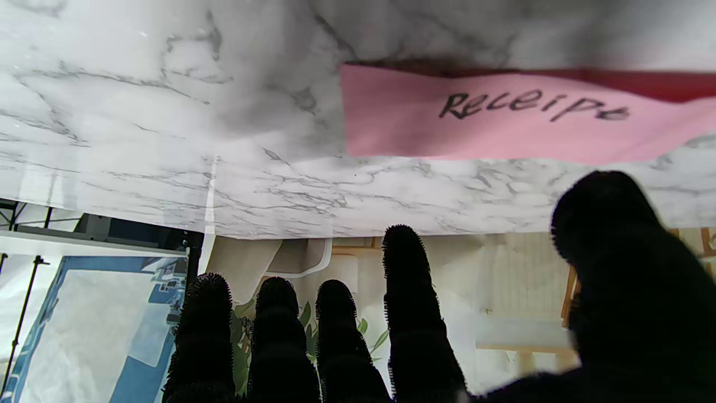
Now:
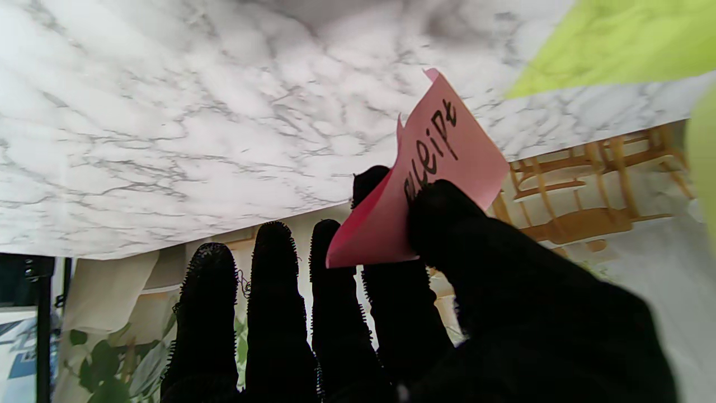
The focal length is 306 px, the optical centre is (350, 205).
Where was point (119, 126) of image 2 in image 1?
[314, 173]
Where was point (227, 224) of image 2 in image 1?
[353, 233]
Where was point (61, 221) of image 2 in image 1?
[223, 218]
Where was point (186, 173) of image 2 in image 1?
[346, 203]
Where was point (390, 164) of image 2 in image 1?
hidden
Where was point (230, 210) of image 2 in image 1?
[364, 226]
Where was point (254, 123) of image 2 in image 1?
[446, 180]
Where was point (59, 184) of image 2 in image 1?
[237, 200]
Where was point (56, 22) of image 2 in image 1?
[316, 105]
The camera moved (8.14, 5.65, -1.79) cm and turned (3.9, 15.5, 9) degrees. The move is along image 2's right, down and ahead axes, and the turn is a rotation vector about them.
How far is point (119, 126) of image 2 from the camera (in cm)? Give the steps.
Same point in image 1: (314, 173)
Lens distortion: small
Corrected for the turn = (314, 173) rotated by (-3.9, -15.5, -9) degrees = (222, 206)
Shift in x = 222 − 119 = 103 px
Pixels from centre = 222 − 350 = -128 px
Depth = (focal length × move right − pixels from centre × move ahead) ÷ shift = (306 × 8.14 − (-128) × (-1.79)) ÷ 103 = (2490.84 − 229.12) ÷ 103 = 2261.72 ÷ 103 = 22.0 cm
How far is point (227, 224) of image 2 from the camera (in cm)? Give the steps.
Same point in image 1: (353, 233)
Lens distortion: small
Corrected for the turn = (353, 233) rotated by (-3.9, -15.5, -9) degrees = (275, 261)
Shift in x = 275 − 227 = 48 px
Pixels from centre = 275 − 350 = -75 px
Depth = (focal length × move right − pixels from centre × move ahead) ÷ shift = (306 × 8.14 − (-75) × (-1.79)) ÷ 48 = (2490.84 − 134.25) ÷ 48 = 2356.59 ÷ 48 = 49.1 cm
